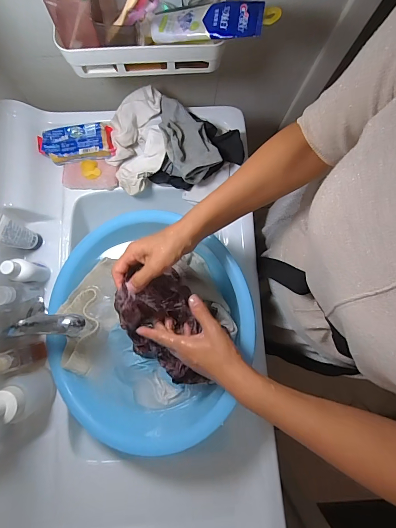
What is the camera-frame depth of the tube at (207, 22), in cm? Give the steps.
Edges: (149, 26), (263, 17)
Actual span across the view: about 16.2 cm
Span in pixels = sqrt((263 - 149)^2 + (26 - 17)^2) = 114 px
Focal length: about 310 px
Distance = focal length * actual span / span in pixels = 310 * 16.2 / 114 = 44.1 cm
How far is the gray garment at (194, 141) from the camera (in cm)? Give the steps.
Edges: (161, 95), (197, 184)
Actual span across the view: about 18.3 cm
Span in pixels = sqrt((197 - 161)^2 + (184 - 95)^2) = 96 px
Distance = focal length * actual span / span in pixels = 310 * 18.3 / 96 = 59.1 cm
